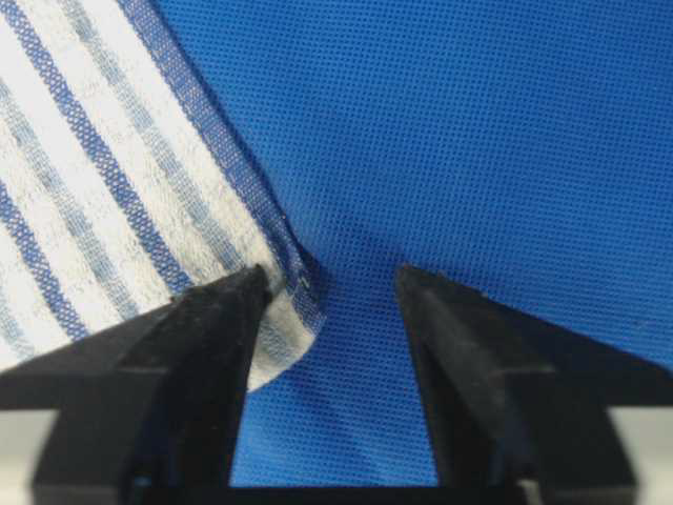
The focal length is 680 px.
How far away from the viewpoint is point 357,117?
0.170 m

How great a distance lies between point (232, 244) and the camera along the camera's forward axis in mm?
167

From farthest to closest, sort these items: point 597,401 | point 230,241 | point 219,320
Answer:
point 230,241 > point 219,320 > point 597,401

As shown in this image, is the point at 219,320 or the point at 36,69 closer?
the point at 219,320

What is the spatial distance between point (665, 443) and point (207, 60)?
13.6 cm

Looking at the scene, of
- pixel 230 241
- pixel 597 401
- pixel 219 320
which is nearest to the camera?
pixel 597 401

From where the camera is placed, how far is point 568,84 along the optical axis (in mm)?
168

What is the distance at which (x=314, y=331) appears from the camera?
0.166 metres

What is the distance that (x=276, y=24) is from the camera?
17.0 cm

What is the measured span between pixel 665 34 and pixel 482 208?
62mm

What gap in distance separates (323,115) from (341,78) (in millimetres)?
10

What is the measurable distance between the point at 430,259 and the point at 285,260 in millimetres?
36

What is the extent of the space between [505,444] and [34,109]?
5.50 inches

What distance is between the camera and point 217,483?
11.5 cm

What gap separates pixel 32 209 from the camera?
0.554 ft

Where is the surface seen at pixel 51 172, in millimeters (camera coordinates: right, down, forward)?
(-70, -22, 169)

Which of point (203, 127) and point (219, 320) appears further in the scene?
point (203, 127)

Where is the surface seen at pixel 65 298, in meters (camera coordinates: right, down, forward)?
(-0.065, 0.009, 0.168)

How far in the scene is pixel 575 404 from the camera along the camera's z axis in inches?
3.17

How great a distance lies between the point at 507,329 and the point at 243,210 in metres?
0.082

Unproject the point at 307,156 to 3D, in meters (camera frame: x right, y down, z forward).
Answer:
(-0.006, -0.026, 0.170)

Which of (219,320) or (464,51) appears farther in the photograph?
(464,51)

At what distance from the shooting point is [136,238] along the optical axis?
168mm
